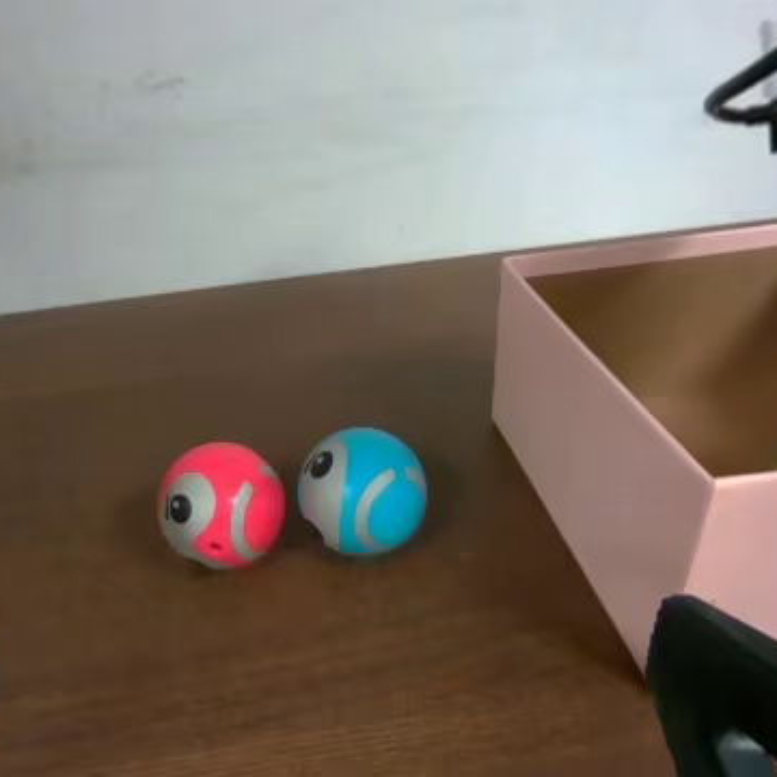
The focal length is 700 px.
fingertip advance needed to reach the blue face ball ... 18 centimetres
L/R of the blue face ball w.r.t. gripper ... right
